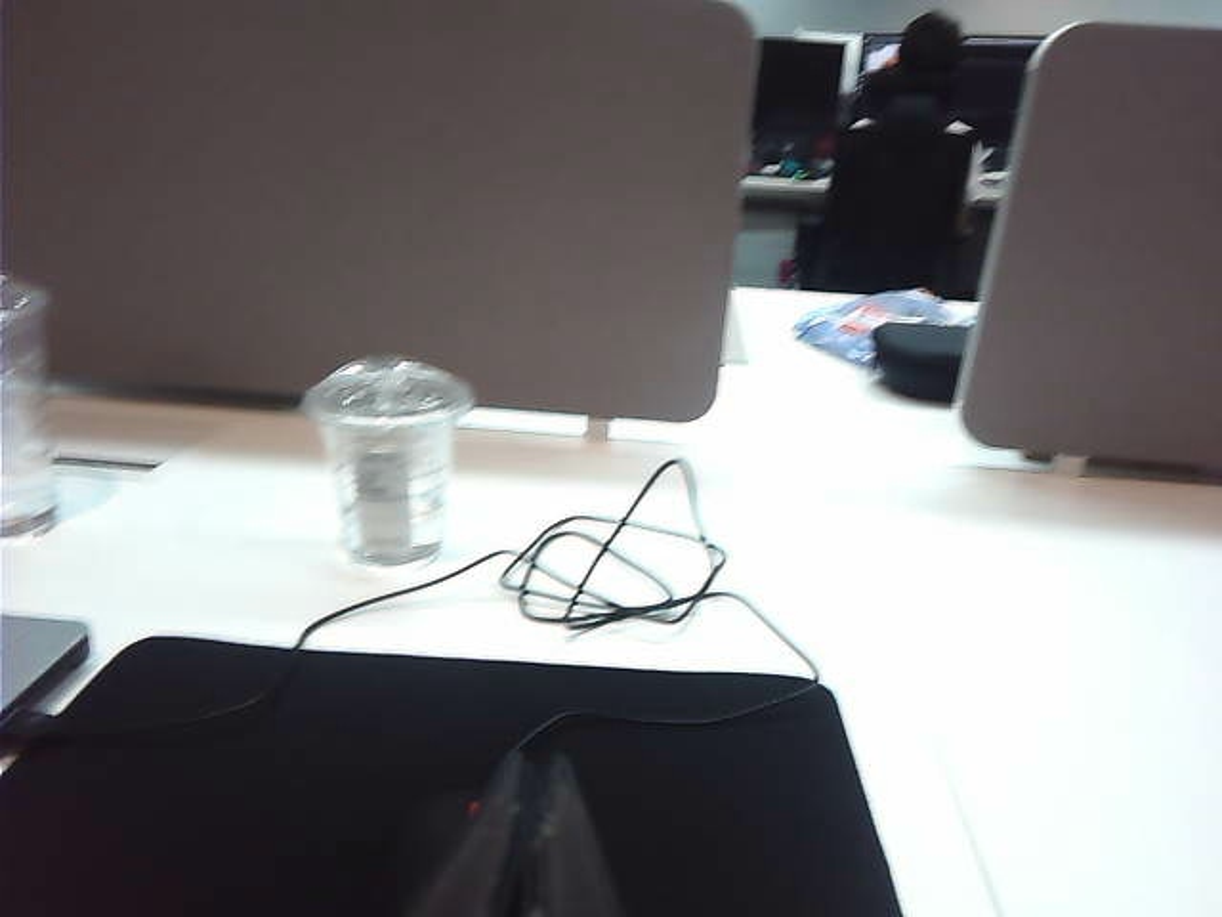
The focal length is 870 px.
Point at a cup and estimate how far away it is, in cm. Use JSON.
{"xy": [384, 411], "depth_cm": 49.3}
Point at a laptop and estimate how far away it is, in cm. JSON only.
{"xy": [41, 648], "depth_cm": 41.2}
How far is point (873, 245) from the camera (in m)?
2.782
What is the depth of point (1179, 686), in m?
0.466
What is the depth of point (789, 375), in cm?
97.7
